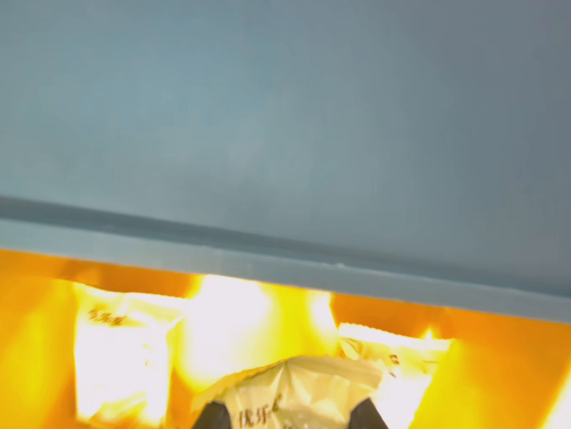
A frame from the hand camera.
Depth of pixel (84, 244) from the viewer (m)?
0.068 metres
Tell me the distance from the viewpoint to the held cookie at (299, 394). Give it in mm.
74 millimetres
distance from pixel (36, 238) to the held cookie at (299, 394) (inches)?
2.9 inches
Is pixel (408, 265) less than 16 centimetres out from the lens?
yes
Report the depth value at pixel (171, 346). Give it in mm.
138 millimetres
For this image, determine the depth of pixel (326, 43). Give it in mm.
60 millimetres
